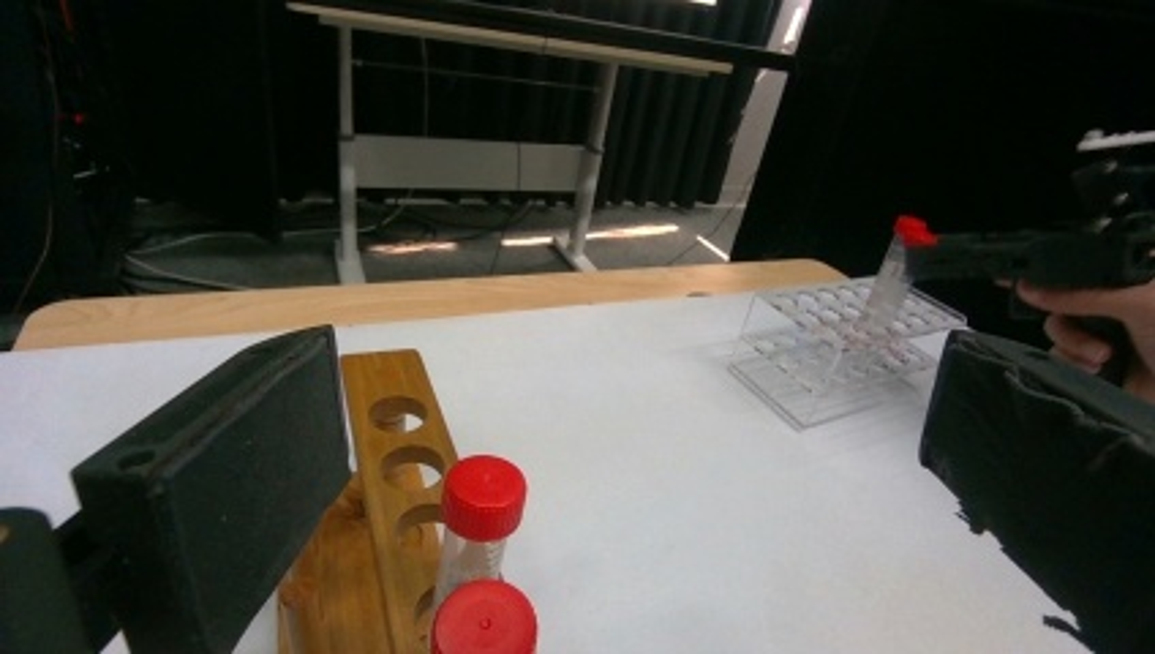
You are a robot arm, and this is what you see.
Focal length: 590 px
A gripper closing on the red cap near (483,497) needs an opening of about 2.0cm.
The camera sees the red cap near (483,497) at a depth of 14.3cm.
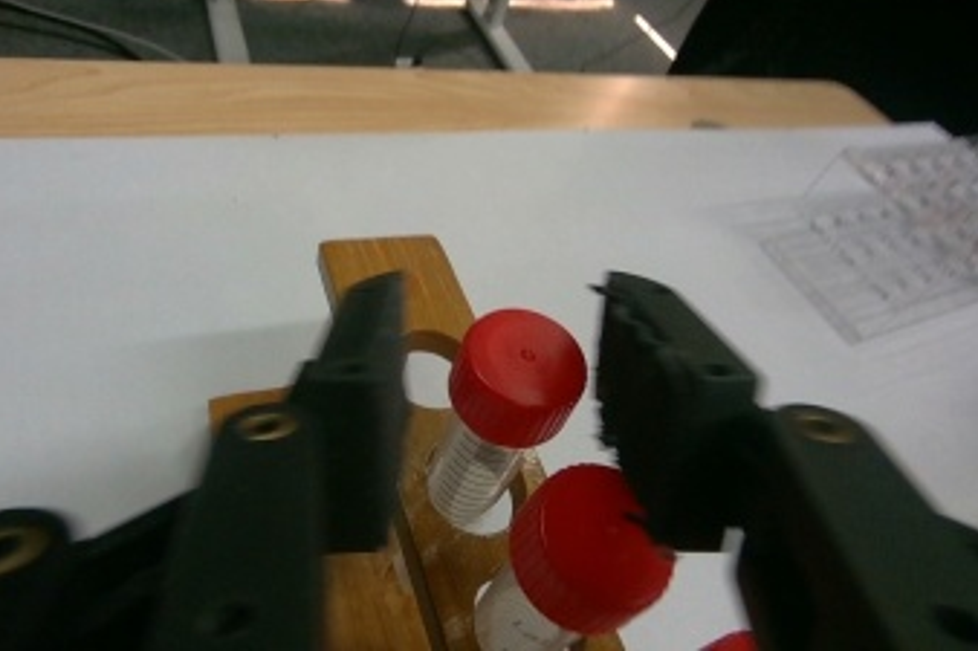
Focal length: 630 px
The camera sees the red cap near (519,366) at a depth of 8.7cm.
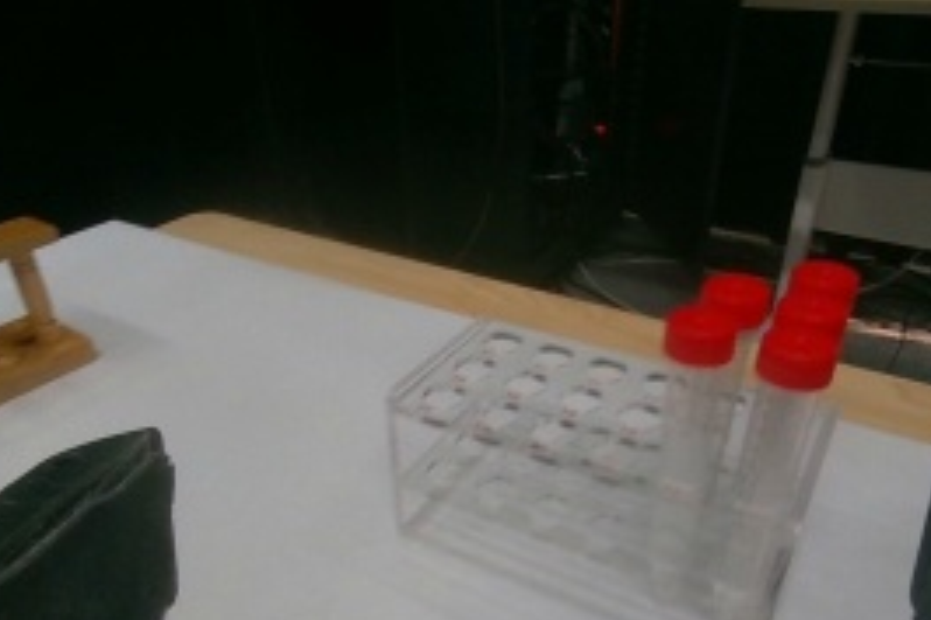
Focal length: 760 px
The camera sees the red cap near (698,338) at a depth of 22.0cm.
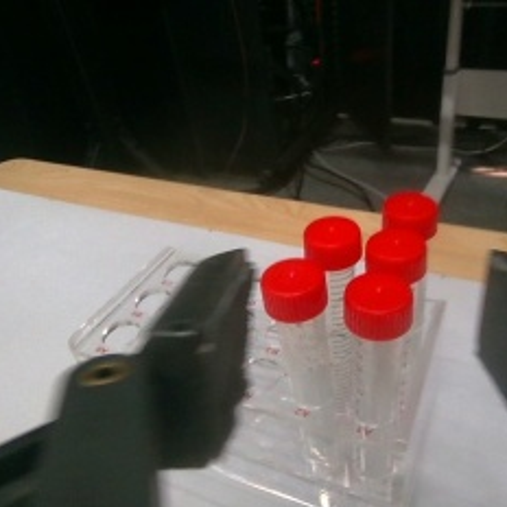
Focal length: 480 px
The camera sees the red screw cap near (333,232) at a depth of 16.8cm.
